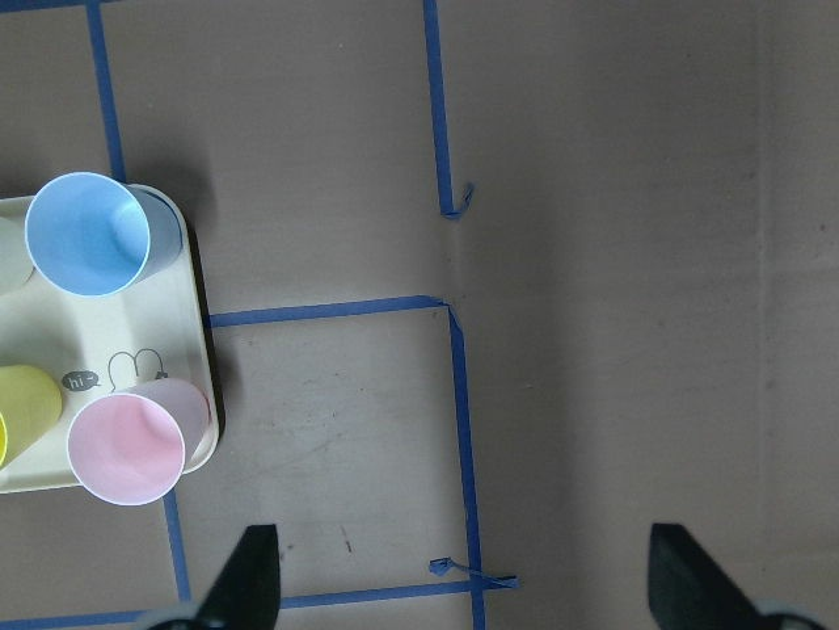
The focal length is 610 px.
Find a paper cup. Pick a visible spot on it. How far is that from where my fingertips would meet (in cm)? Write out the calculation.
Where the fingertips would meet: pixel (469, 535), depth ≈ 16.0 cm
Paper cup: pixel (16, 269), depth ≈ 42.2 cm
Forward = object depth − fingertip depth = 42.2 − 16.0 = 26.2 cm
Right of the fingertips ≈ -29.5 cm
Down from the fingertips ≈ -9.1 cm
Total distance = √(forward² + right² + down²) = √(26.2² + (-29.5)² + (-9.1)²) = 40.5 cm
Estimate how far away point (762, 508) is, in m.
0.499
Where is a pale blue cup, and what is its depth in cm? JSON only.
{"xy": [100, 235], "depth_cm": 43.8}
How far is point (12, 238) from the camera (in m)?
0.418
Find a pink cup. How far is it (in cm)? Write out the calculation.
Location: (133, 440)
Edge pixels: (124, 389), (159, 497)
Apparent size = √((159 − 124)² + (497 − 389)²) = 114 px
Physical size ≈ 8.2 cm
Distance from the camera = focal length × physical size / apparent size = 610 × 8.2 / 114 = 43.9 cm
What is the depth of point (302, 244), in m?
0.458
